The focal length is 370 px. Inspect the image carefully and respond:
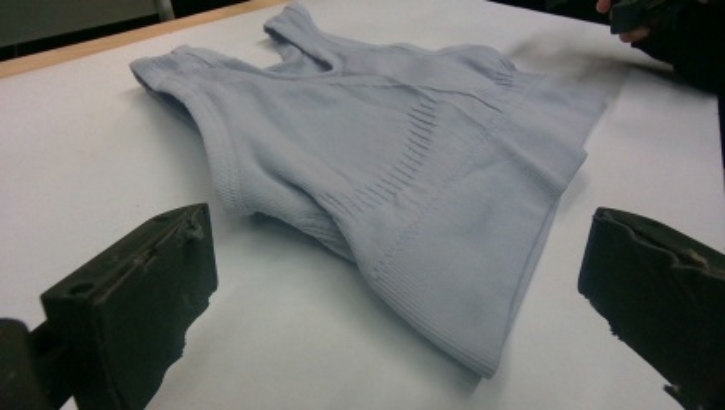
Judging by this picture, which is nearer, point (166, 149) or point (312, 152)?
point (312, 152)

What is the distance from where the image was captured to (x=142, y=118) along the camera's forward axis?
0.274m

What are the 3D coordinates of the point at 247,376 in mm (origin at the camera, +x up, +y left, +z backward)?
(-66, 44, -142)

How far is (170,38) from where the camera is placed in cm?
39.3

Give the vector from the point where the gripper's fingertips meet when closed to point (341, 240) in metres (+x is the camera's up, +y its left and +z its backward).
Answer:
(-0.009, 0.020, -0.061)

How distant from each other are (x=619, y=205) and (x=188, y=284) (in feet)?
0.805

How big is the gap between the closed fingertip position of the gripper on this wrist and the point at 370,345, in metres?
0.065

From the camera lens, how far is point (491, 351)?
14.7 cm

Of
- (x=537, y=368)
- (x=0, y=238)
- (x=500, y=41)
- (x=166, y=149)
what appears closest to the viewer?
(x=537, y=368)

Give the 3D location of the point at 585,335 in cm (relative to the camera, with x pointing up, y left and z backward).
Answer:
(-5.7, -9.7, -16.1)

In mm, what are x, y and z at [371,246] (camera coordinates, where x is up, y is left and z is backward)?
(-18, -4, -162)

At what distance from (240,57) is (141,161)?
0.576 ft

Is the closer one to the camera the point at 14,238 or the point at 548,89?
the point at 14,238

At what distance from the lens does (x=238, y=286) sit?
172mm

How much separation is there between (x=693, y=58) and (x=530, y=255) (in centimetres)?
32.8

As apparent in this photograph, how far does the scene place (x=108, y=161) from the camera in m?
0.235

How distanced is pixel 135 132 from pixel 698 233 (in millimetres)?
363

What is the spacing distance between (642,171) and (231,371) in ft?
0.926

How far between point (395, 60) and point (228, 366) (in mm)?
287

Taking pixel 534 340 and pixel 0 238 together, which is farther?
pixel 0 238

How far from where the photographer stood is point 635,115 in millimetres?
314

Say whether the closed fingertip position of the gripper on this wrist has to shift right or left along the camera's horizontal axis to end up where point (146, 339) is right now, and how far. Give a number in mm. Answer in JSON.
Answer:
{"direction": "left", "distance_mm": 48}

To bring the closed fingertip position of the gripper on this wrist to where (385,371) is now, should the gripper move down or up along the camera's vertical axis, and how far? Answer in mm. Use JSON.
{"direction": "down", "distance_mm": 58}

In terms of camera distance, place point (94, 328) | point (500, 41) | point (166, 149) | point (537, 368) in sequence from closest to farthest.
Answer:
point (94, 328) → point (537, 368) → point (166, 149) → point (500, 41)

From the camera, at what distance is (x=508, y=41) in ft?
1.442

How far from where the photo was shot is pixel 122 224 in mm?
196

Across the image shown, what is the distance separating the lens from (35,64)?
373 millimetres
